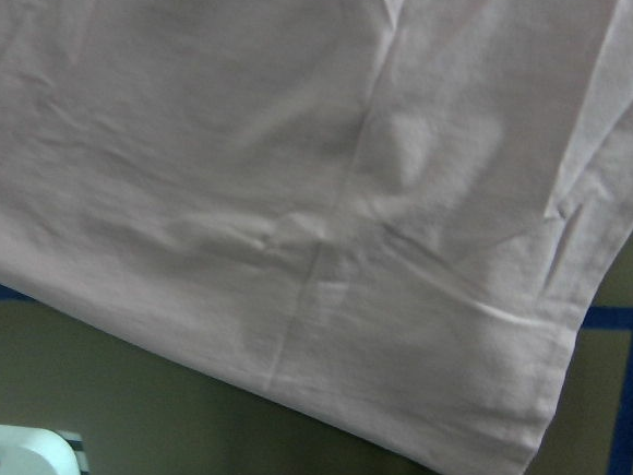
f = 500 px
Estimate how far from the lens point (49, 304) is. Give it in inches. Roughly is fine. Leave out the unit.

9

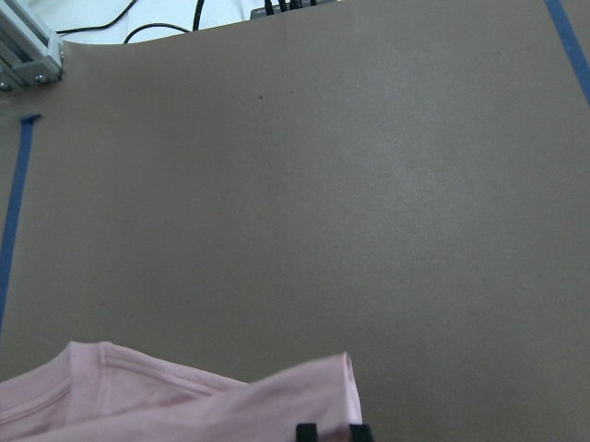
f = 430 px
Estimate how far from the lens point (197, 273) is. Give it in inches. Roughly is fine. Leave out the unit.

10

